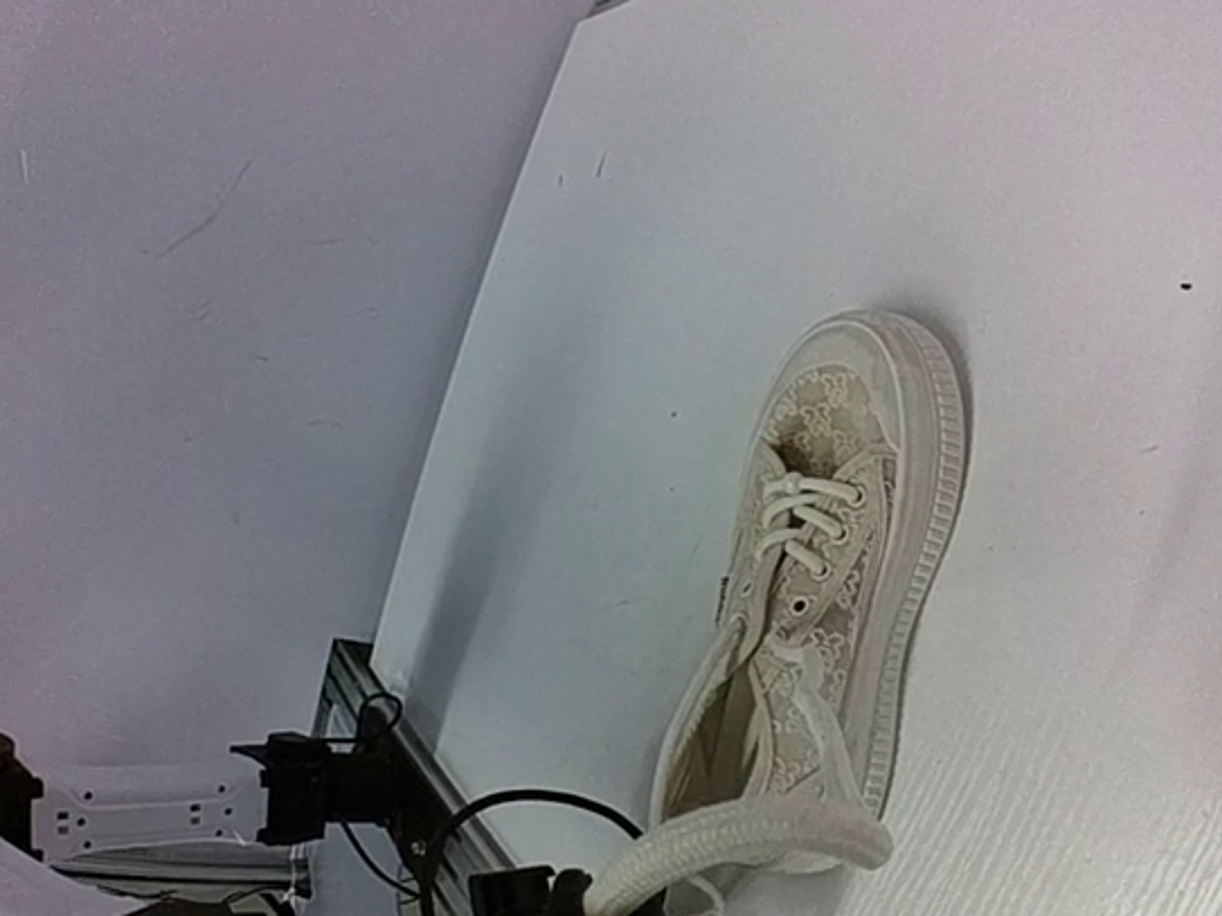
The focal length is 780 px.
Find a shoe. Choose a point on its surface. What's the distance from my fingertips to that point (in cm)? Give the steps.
Where the fingertips would meet: pixel (624, 891), depth: about 9.4 cm
Shoe: pixel (856, 455), depth: about 30.0 cm
Forward = object depth - fingertip depth = 30.0 - 9.4 = 20.6 cm
Right of the fingertips: about 9.7 cm
Down from the fingertips: about -7.1 cm
Total distance = sqrt(forward^2 + right^2 + down^2) = sqrt(20.6^2 + 9.7^2 + (-7.1)^2) = 23.9 cm
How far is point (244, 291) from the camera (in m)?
0.631
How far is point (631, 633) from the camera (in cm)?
46.0
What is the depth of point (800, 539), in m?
0.303
